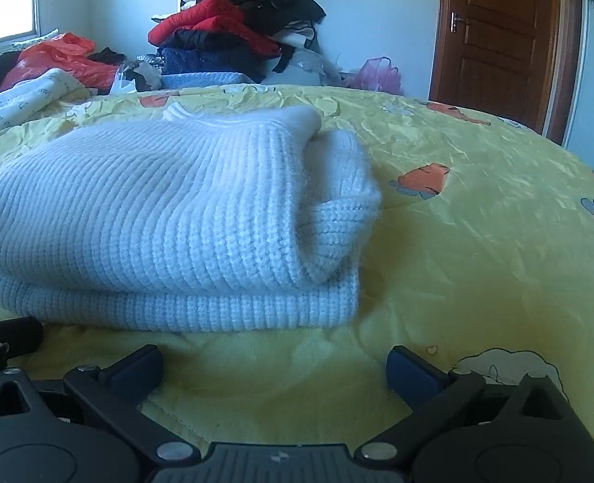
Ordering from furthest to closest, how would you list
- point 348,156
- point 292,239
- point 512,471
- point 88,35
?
point 88,35 > point 348,156 > point 292,239 > point 512,471

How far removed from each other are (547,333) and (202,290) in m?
0.181

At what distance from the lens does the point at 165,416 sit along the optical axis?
115 mm

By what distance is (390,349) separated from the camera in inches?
5.85

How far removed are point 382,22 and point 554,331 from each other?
7.750 ft

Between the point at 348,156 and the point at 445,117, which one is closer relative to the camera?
the point at 348,156

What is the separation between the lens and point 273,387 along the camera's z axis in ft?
0.428

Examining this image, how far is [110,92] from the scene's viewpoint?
0.781 meters

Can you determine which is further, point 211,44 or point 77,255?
point 211,44

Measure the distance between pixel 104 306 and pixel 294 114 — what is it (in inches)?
6.15

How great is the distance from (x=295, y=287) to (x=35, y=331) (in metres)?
0.128

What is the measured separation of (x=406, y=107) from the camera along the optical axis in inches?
23.98

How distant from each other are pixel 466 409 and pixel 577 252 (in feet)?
0.840

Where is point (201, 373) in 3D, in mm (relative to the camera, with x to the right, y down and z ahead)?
(-39, 54, 133)

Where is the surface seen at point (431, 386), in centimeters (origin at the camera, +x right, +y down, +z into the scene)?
(4.1, 4.3, 9.4)

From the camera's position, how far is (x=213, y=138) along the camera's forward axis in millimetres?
171

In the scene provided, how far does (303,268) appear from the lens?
122 millimetres

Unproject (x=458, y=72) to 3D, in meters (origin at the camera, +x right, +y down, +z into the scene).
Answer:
(1.089, -1.150, 1.971)

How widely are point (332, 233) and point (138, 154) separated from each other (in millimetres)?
100

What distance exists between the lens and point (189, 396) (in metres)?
0.124

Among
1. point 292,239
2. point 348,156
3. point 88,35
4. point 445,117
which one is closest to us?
point 292,239

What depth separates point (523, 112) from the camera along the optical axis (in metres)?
1.993

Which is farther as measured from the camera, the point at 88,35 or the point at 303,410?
the point at 88,35
